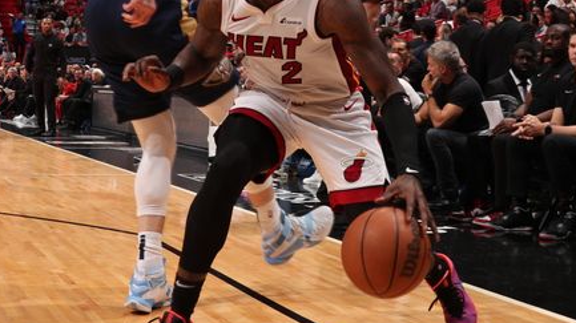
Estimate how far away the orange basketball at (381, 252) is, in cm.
272.9
